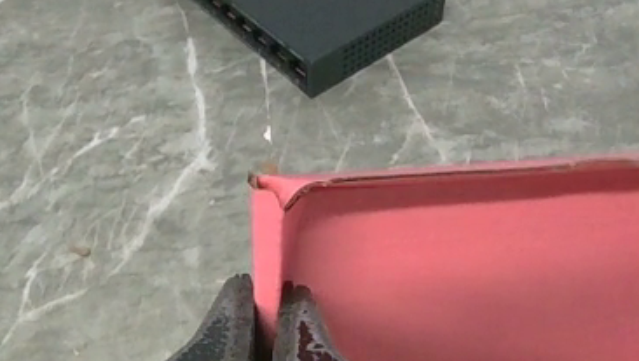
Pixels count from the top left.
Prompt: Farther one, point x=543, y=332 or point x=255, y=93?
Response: point x=255, y=93

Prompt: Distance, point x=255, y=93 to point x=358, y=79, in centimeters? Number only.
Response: 5.7

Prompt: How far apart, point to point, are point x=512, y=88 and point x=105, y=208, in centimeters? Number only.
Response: 22.1

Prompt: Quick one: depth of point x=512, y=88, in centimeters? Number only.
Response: 41.0

